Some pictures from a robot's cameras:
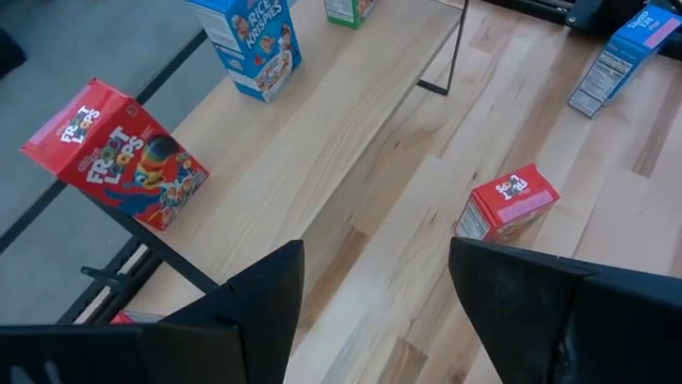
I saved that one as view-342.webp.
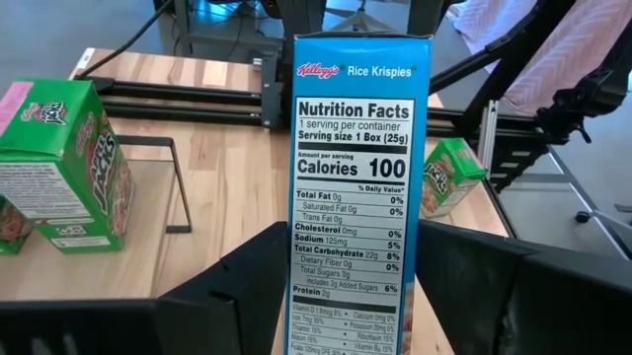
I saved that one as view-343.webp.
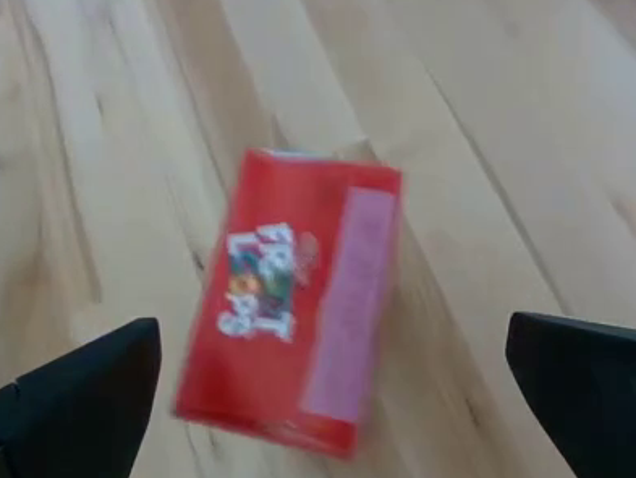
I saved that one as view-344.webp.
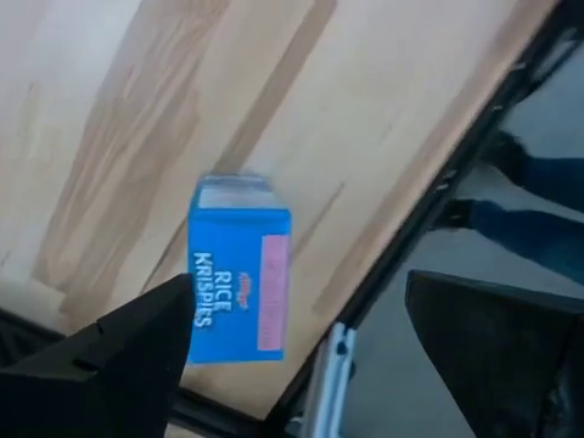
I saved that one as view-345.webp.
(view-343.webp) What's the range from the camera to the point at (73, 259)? 251 millimetres
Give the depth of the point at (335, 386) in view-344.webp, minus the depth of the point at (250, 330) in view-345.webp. -50 millimetres
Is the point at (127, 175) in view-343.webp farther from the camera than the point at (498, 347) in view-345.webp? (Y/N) Y
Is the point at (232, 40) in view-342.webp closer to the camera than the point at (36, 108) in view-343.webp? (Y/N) N
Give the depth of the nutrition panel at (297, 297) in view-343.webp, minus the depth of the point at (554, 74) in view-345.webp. -196 millimetres
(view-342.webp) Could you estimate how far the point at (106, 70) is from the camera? 1891 millimetres
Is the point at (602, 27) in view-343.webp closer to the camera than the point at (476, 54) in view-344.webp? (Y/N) N
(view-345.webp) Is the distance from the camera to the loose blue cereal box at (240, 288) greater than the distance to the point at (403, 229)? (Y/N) N
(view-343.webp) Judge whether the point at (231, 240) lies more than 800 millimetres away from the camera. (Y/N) N
